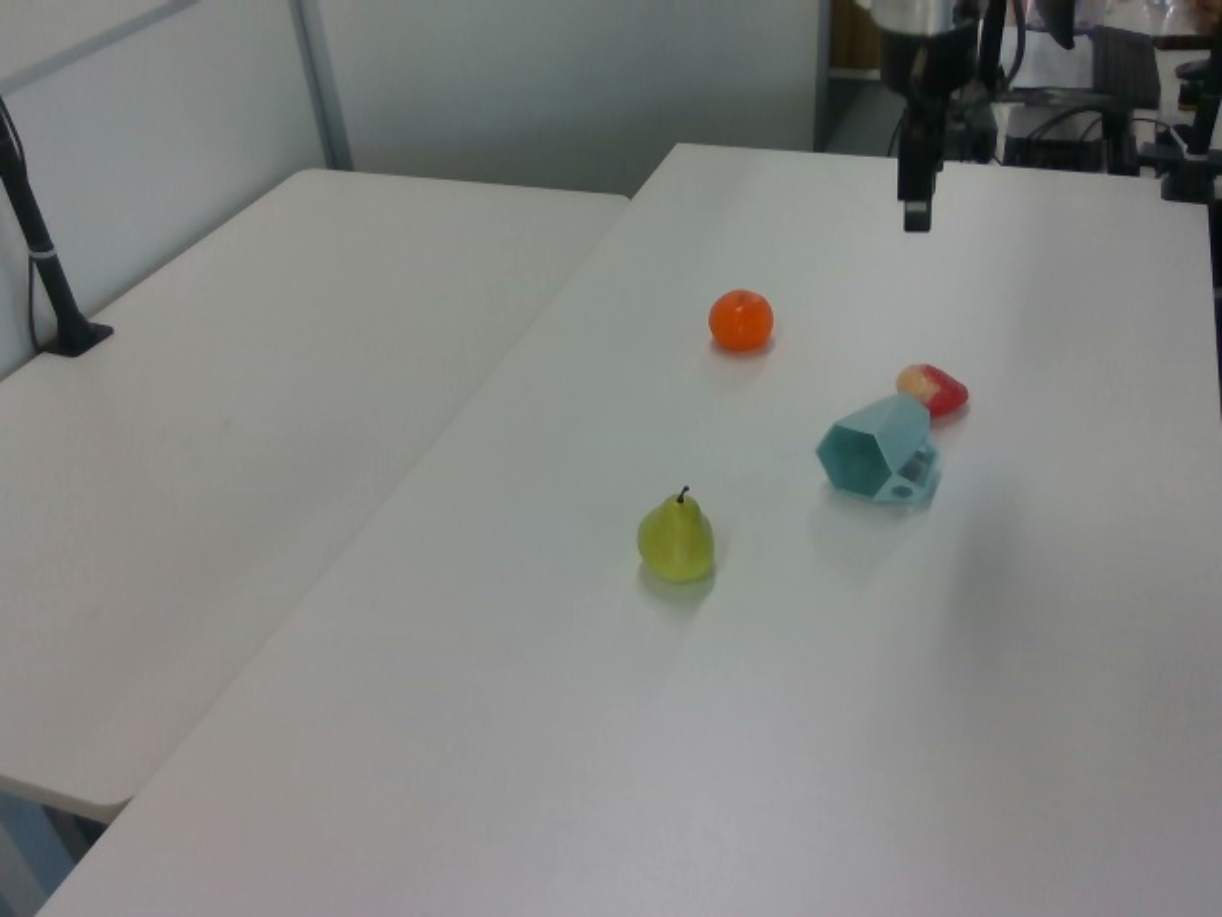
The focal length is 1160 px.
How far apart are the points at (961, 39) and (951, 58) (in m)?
0.015
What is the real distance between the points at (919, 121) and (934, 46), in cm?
5.9
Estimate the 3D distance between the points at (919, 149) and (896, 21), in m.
0.097
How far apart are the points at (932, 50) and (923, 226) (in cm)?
14.6
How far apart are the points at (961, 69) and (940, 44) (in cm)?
3.2
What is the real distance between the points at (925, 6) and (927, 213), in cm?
17.4
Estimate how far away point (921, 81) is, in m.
0.899
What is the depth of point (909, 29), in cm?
86.8
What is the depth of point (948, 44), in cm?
87.8
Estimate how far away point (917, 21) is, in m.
0.861
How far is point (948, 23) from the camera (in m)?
0.860
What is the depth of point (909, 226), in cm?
97.3
